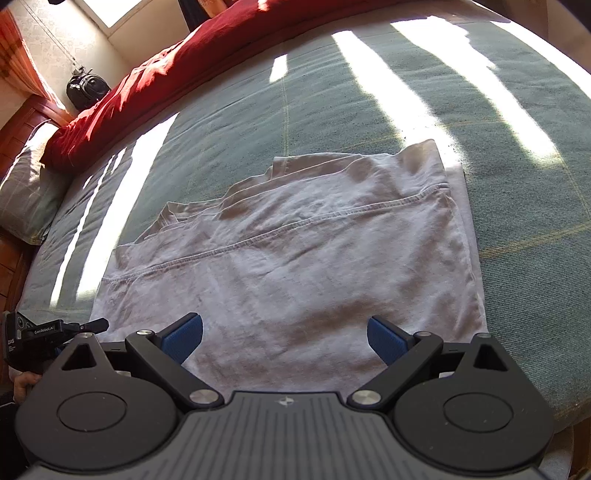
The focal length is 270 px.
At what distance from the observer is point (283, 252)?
0.233 meters

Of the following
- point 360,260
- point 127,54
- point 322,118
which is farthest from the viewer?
point 127,54

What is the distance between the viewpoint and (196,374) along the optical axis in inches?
8.60

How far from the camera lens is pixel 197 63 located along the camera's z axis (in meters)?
0.599

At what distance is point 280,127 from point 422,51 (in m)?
0.273

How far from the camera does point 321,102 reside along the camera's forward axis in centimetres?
33.4

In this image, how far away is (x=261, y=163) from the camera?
322 millimetres

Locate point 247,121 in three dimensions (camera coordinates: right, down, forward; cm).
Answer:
(-6.1, -20.4, 40.0)

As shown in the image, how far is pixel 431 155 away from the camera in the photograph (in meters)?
0.203

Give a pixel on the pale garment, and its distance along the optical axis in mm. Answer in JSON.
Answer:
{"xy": [296, 259], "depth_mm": 223}

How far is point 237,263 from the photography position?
254 mm

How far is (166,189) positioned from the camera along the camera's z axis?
41.3 centimetres

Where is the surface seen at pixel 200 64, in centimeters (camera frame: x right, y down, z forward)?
(-23.3, -50.8, 60.1)

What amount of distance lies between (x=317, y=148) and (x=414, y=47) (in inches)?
11.29

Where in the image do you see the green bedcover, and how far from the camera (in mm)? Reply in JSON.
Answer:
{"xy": [332, 111], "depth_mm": 314}

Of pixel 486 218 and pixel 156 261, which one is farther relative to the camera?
pixel 156 261

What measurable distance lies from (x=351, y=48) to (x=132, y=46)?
2352 mm

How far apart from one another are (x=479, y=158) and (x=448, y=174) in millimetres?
47

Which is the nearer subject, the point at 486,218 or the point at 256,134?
the point at 486,218
